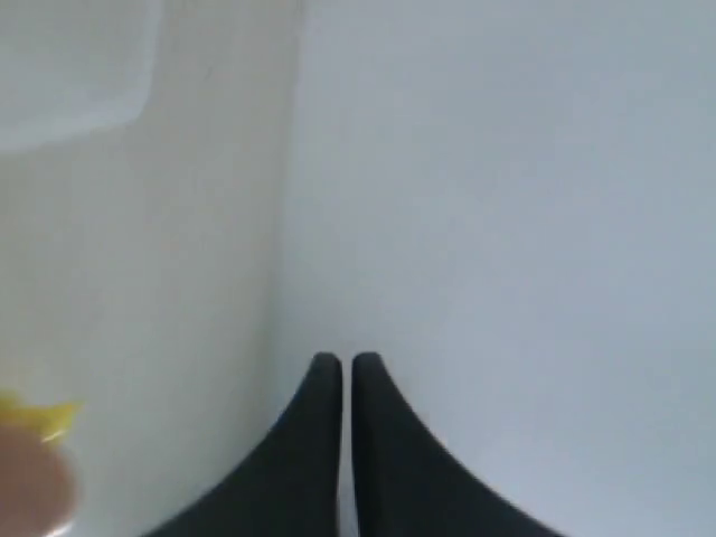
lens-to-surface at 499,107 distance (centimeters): 34.8
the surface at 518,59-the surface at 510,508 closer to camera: surface at 510,508
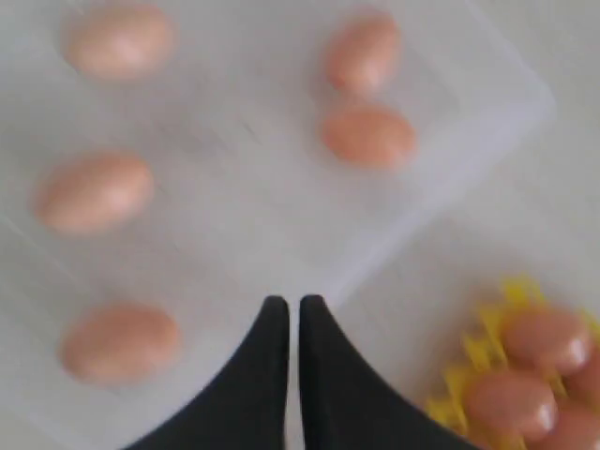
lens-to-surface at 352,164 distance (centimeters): 30.1
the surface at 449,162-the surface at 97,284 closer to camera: surface at 97,284
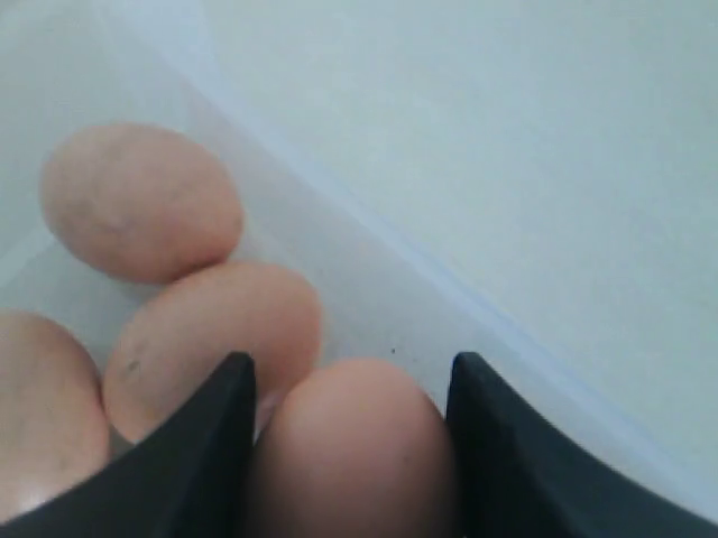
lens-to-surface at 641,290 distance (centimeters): 19.2
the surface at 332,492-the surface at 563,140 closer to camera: surface at 332,492
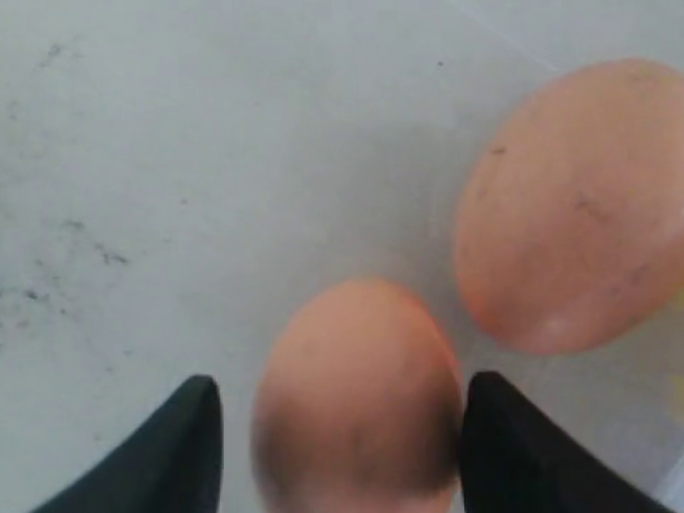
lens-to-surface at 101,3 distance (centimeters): 14.9
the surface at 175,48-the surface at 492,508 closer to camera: surface at 492,508
